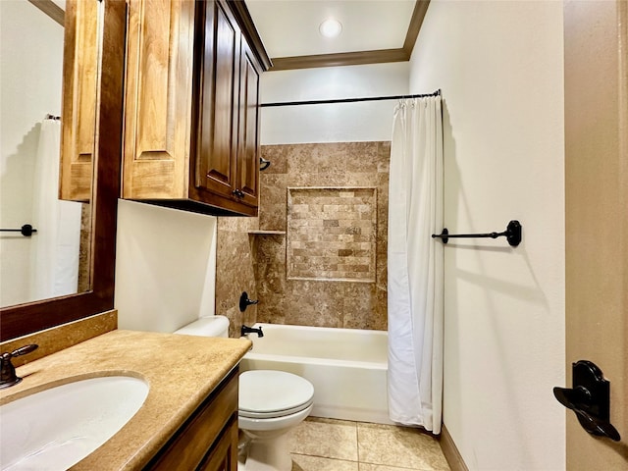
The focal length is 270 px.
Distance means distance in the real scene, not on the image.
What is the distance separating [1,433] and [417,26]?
117 inches

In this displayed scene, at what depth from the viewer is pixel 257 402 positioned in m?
1.33

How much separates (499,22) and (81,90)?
5.05 ft

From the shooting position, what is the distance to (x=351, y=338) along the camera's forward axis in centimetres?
247

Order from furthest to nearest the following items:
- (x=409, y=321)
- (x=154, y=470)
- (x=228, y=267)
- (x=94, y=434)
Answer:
(x=228, y=267) > (x=409, y=321) > (x=94, y=434) > (x=154, y=470)

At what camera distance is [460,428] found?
1.36 metres

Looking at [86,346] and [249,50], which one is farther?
[249,50]

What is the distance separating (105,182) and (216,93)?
0.56 metres

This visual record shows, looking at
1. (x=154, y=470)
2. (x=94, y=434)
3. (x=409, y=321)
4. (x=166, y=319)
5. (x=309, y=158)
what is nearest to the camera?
(x=154, y=470)

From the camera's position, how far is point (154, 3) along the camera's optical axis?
3.35 ft

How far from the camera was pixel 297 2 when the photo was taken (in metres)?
1.98

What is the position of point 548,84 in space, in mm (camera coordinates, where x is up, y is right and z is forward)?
(429, 667, 757)

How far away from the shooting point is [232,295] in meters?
2.10

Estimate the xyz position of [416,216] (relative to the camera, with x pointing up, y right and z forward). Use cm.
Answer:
(12, 66, 171)

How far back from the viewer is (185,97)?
98cm

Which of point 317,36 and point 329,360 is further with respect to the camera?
point 317,36

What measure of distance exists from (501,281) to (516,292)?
3.8 inches

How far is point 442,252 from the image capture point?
164 centimetres

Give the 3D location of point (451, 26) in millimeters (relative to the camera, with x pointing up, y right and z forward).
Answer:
(1165, 770, 1483)

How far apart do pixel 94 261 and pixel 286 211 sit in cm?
184

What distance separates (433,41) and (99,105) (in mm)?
1986

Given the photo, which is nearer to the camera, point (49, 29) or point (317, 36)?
point (49, 29)

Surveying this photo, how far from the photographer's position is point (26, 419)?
579 millimetres
